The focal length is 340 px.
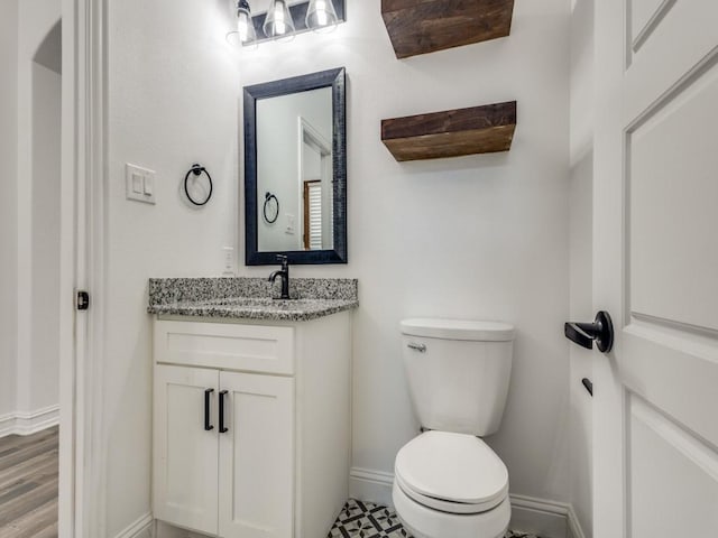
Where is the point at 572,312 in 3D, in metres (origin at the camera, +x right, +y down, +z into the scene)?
(0.81, 0.16, 1.30)

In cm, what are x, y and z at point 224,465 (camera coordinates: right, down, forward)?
(-47, 69, 120)

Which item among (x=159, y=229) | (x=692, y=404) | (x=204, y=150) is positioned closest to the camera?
(x=692, y=404)

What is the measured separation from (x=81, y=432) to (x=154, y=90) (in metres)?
1.26

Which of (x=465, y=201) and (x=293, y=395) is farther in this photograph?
(x=465, y=201)

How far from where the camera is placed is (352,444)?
1603 mm

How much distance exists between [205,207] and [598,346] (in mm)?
1585

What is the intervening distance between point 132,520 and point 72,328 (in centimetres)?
72

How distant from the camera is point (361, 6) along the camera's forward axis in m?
1.63

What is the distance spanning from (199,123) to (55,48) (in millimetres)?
1439

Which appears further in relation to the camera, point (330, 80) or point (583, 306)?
point (330, 80)

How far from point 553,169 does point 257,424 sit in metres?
1.47

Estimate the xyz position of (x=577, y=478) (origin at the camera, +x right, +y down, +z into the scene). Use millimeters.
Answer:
(798, 765, 1255)

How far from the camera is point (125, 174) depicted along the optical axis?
1219 millimetres

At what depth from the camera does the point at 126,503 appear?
1206 mm

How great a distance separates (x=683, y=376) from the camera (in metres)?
0.42

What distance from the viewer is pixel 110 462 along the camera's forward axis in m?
1.16

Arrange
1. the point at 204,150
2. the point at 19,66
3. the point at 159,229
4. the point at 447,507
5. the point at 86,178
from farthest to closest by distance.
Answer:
the point at 19,66 > the point at 204,150 > the point at 159,229 > the point at 86,178 > the point at 447,507

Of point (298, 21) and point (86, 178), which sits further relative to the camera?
point (298, 21)

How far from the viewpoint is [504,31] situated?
1386mm

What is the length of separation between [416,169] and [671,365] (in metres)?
1.25

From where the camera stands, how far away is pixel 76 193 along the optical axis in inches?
43.9

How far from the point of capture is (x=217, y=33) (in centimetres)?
169
